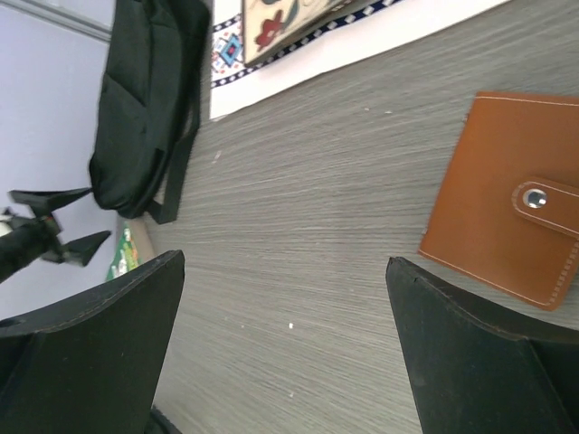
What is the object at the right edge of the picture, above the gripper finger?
A brown leather wallet with a snap
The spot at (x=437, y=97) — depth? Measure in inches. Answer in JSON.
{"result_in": 9.4}
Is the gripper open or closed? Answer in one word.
Open
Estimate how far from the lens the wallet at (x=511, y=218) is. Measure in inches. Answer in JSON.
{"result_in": 7.4}
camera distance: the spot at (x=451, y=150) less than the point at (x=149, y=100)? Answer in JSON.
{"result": true}
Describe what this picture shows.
A gripper with two dark fingers is over a grey wood-grain surface with a brown leather wallet on the right, a patterned white cloth under a flower-decorated item at the top, and a black fabric item on the left.
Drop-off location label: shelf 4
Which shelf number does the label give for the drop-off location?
Shelf 4
